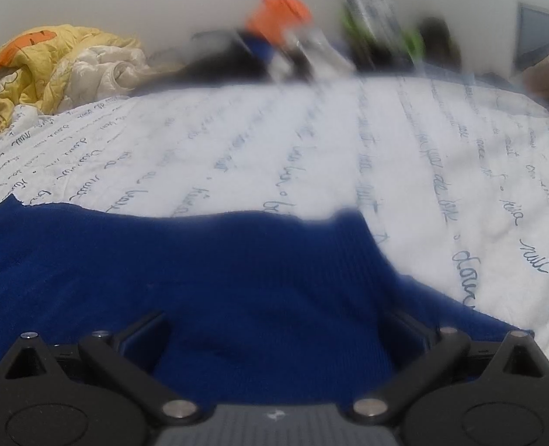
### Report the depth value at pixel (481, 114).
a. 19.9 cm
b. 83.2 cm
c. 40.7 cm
c

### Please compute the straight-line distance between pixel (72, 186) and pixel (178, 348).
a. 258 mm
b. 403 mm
a

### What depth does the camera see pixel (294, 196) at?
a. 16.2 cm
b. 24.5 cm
b

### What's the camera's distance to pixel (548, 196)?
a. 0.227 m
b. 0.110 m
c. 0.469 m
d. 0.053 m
a

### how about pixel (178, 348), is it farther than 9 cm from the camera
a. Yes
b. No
a

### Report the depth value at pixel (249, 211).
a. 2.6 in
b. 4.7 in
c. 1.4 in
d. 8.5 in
d

